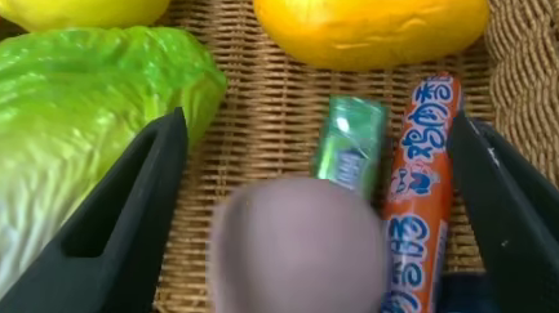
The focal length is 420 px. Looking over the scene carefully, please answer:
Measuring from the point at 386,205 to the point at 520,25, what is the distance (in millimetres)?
117

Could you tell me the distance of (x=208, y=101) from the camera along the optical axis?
0.177 m

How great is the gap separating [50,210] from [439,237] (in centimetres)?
15.2

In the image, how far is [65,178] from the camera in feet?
0.456

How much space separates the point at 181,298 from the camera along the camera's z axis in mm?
197

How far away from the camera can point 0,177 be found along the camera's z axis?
0.442ft

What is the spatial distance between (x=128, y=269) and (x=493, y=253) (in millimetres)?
81

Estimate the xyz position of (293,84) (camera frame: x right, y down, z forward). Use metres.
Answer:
(0.008, -0.041, 0.237)

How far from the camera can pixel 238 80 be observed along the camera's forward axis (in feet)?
0.780

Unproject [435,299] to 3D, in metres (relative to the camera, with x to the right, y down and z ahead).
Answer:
(0.064, 0.059, 0.172)

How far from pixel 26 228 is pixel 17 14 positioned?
0.118 meters

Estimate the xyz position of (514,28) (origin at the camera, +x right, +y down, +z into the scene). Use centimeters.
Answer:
(12.2, -6.6, 21.3)

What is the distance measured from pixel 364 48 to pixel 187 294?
5.79 inches

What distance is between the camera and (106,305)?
0.233 feet

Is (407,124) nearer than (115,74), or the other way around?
(115,74)

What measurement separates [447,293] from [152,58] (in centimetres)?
15.3

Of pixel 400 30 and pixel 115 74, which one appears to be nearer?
pixel 115 74

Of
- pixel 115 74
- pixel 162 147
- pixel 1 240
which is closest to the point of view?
pixel 162 147

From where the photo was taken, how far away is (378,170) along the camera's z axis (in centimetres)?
20.5

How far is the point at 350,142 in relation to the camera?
197 mm

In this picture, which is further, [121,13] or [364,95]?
[364,95]

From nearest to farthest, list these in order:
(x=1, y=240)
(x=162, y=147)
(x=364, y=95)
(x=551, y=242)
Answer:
(x=551, y=242), (x=162, y=147), (x=1, y=240), (x=364, y=95)

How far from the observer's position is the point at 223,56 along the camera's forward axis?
24.4cm
